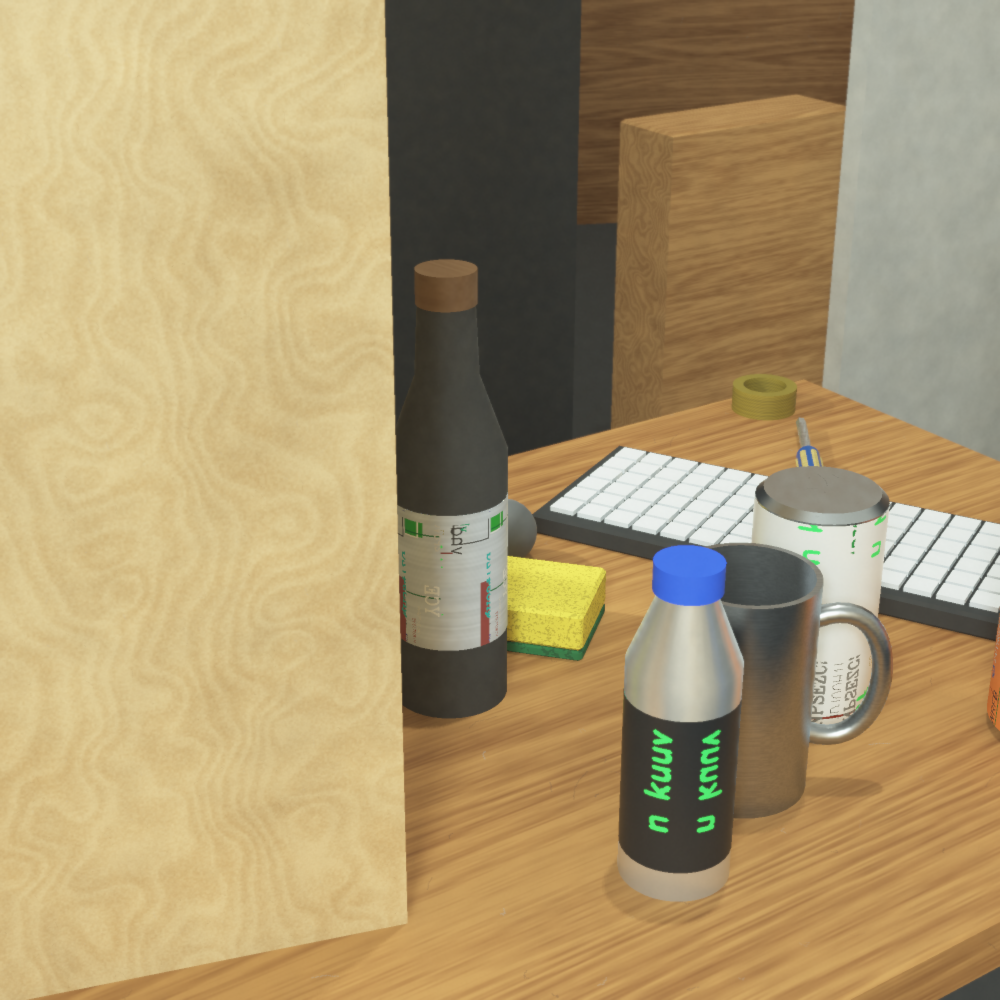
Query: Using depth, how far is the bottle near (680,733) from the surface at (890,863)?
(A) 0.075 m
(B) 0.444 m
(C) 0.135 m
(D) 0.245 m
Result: C
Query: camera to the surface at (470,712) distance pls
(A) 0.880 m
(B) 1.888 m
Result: A
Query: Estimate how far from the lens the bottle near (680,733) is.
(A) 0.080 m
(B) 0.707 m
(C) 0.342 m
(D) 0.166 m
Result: B
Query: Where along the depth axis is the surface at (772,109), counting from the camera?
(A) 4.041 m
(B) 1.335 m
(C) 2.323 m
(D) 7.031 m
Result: C
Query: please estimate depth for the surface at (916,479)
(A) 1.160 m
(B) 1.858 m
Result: A
